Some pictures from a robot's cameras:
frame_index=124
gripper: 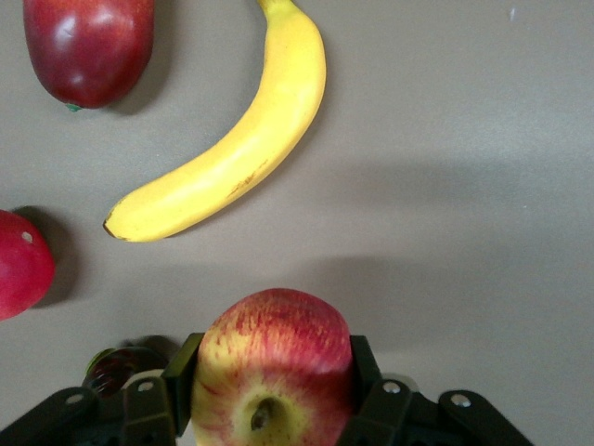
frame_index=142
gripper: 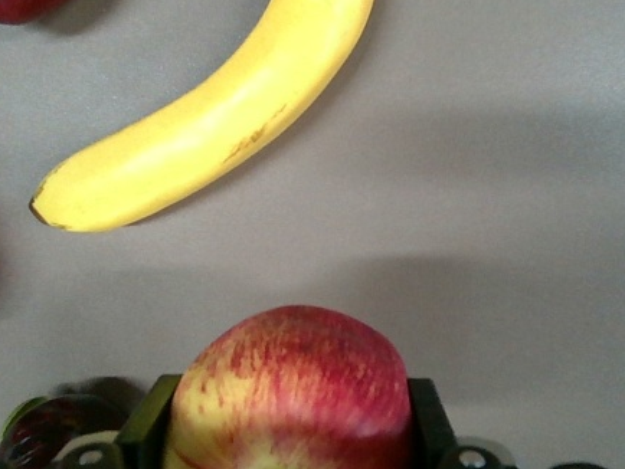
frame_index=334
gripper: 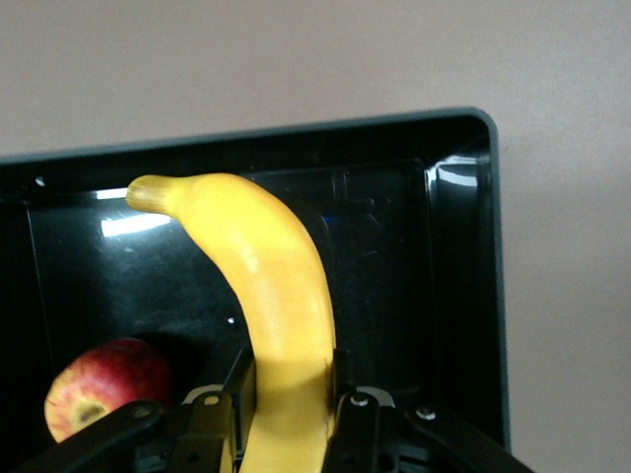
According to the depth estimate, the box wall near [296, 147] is 21.0 cm from the camera.
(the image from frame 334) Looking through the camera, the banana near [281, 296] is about 14.2 cm away.
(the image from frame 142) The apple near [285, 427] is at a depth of 12.6 cm.
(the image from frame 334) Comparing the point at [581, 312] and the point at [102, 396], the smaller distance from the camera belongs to the point at [102, 396].
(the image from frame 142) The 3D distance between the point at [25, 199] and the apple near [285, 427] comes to 19.4 cm.
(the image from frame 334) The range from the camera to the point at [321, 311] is 14.7 cm.
